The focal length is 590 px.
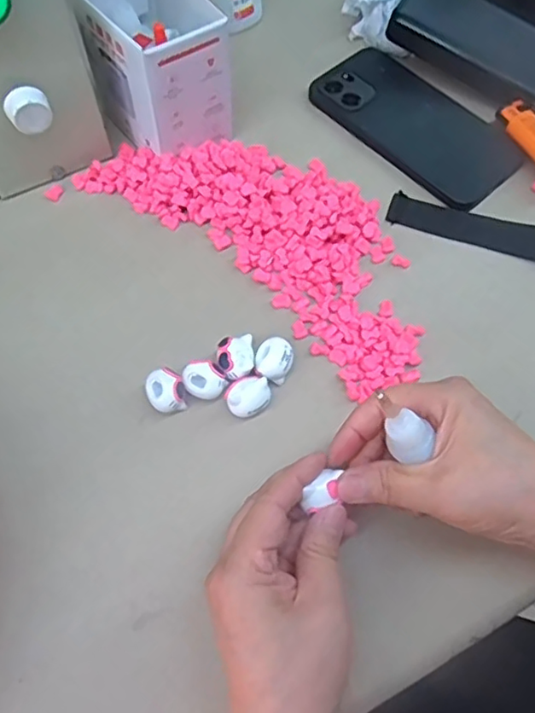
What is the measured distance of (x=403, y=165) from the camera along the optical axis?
438 mm

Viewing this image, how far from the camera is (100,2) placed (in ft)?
1.275

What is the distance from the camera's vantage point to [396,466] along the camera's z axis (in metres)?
0.288

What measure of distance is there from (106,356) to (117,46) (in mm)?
195

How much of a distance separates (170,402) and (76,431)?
6.0 centimetres

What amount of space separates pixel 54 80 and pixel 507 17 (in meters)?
0.357

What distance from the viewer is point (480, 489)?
0.266 m

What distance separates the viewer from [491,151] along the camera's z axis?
0.439m

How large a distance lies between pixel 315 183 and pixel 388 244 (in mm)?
72

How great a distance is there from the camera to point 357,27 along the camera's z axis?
0.502 meters

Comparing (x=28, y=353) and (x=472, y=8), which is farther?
(x=472, y=8)

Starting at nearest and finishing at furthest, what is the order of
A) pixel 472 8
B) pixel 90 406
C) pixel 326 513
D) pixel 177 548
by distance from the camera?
pixel 326 513 < pixel 177 548 < pixel 90 406 < pixel 472 8

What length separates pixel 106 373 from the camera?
0.366 meters

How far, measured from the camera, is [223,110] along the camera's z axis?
0.425m

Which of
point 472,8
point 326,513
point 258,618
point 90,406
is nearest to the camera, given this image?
point 258,618

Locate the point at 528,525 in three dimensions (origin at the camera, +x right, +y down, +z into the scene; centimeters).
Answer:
(11.7, 7.6, 26.5)

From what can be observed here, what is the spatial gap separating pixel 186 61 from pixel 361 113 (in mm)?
150

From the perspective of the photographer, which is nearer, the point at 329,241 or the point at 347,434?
the point at 347,434

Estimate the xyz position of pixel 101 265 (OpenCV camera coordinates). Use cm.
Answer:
(-11.3, -6.2, 40.5)

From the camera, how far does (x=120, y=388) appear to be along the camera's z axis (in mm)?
361

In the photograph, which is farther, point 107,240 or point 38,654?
point 107,240

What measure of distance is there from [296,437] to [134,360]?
0.111 m

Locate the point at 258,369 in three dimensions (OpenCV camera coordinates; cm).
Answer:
(-0.6, 0.8, 35.4)
